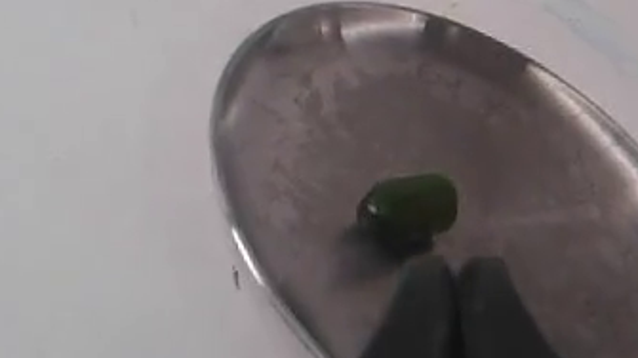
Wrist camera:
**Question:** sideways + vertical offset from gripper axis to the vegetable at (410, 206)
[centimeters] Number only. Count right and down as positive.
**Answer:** [-1.4, 9.9]

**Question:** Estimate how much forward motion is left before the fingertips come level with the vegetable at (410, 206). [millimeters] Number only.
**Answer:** 214

